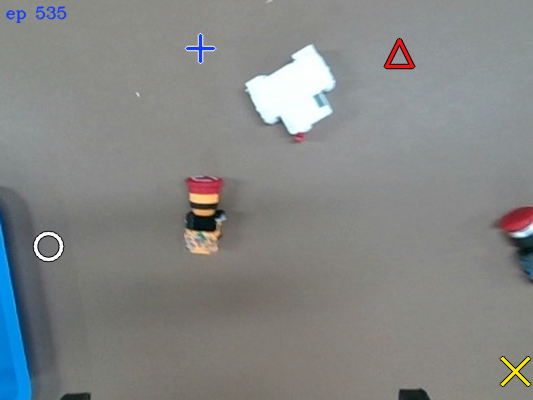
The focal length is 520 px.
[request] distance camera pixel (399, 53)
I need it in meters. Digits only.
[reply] 0.520
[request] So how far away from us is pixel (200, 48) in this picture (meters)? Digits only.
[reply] 0.542
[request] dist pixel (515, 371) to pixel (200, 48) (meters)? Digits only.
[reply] 0.475
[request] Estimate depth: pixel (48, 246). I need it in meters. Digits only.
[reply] 0.585
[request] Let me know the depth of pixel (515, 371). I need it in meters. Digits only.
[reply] 0.540
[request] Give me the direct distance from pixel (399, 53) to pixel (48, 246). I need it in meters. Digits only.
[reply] 0.431
